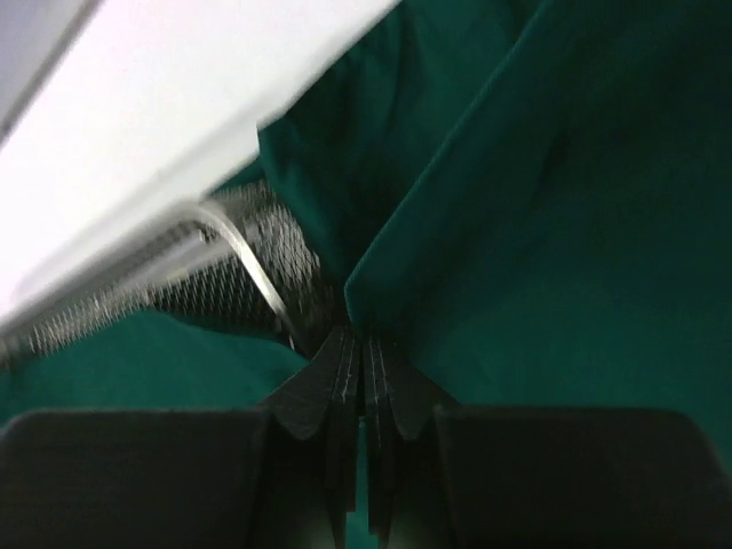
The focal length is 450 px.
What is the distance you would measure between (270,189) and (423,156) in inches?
2.84

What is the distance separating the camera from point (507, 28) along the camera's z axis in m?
0.165

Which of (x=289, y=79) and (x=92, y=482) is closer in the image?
(x=92, y=482)

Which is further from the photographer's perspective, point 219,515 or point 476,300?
point 476,300

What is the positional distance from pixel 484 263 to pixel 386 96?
8.2 cm

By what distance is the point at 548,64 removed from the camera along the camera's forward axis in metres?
0.150

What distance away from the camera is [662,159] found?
0.511 feet

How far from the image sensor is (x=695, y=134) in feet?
0.491

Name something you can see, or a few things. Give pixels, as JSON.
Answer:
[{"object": "mesh tray", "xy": [229, 269]}]

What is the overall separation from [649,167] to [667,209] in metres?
0.017

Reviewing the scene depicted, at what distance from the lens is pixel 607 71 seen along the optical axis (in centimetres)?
15.1

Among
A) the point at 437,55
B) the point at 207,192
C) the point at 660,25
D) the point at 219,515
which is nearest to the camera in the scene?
the point at 219,515

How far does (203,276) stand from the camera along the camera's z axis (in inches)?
10.24

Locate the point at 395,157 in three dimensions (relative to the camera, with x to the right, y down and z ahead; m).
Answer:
(0.014, -0.050, 0.196)

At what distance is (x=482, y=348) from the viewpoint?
0.195 meters

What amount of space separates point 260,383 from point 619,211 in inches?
8.15

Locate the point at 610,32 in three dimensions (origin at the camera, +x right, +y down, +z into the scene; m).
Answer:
(0.081, -0.079, 0.146)

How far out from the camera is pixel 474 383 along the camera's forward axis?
199 mm
